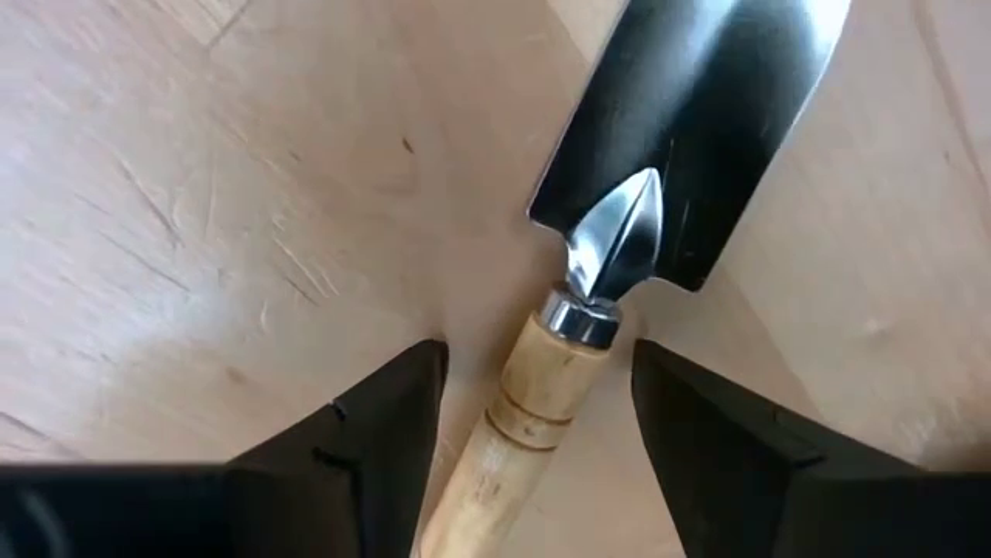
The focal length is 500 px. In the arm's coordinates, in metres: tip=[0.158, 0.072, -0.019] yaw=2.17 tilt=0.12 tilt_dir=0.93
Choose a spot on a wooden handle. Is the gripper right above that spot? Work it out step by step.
Wooden handle: at (519, 434)
Going straight down, the gripper lands at: (541, 361)
Error right in the picture: about -0.007 m
Error up in the picture: about -0.003 m
Picture right, in the arm's axes = (cos(yaw), sin(yaw)) = (cos(2.17), sin(2.17)) = (-0.564, 0.826)
Picture up, in the arm's axes = (-sin(yaw), cos(yaw)) = (-0.826, -0.564)
Move = error right * picture right + error up * picture up = -0.007 * (-0.564, 0.826) + (-0.003) * (-0.826, -0.564) = (0.006, -0.004) m
Goal = tip + move = (0.158, 0.072) + (0.006, -0.004) = (0.164, 0.068) m
Length of the move = sqrt(0.006^2 + (-0.004)^2) = 0.007 m
Lined up (within 0.02 m)? 0.007 < 0.02, so yes
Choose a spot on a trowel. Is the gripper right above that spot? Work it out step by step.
Trowel: at (680, 140)
Going straight down, the gripper lands at: (541, 361)
Error right in the picture: about 0.018 m
Error up in the picture: about 0.049 m
Picture right, in the arm's axes = (cos(yaw), sin(yaw)) = (cos(2.17), sin(2.17)) = (-0.564, 0.826)
Picture up, in the arm's axes = (-sin(yaw), cos(yaw)) = (-0.826, -0.564)
Move = error right * picture right + error up * picture up = 0.018 * (-0.564, 0.826) + 0.049 * (-0.826, -0.564) = (-0.051, -0.013) m
Goal = tip + move = (0.158, 0.072) + (-0.051, -0.013) = (0.107, 0.059) m
Length of the move = sqrt((-0.051)^2 + (-0.013)^2) = 0.053 m
Lined up (within 0.02 m)? 0.053 >= 0.02, so no
